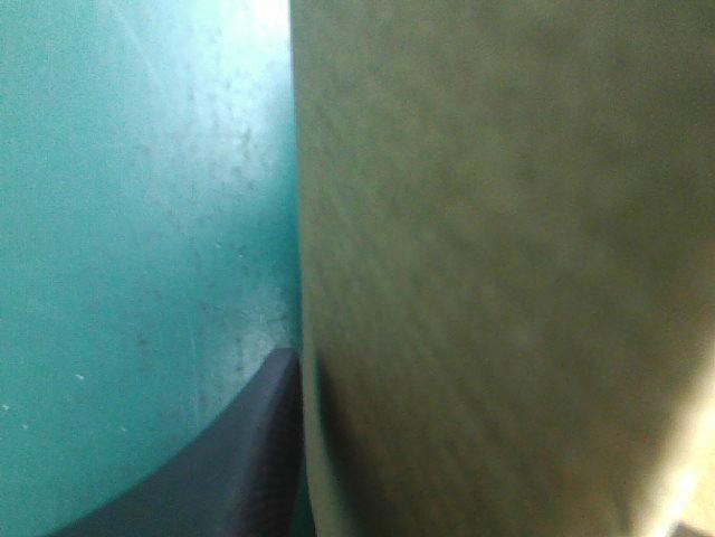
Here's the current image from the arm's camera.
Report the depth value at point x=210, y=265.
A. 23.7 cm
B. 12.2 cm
A. 23.7 cm
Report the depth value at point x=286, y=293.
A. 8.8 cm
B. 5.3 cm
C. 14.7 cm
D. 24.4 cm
D. 24.4 cm
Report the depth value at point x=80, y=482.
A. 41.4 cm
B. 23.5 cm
B. 23.5 cm
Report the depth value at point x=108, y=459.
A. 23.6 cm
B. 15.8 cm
A. 23.6 cm
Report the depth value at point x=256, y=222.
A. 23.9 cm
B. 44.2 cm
A. 23.9 cm
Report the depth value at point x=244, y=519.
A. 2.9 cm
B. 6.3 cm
B. 6.3 cm
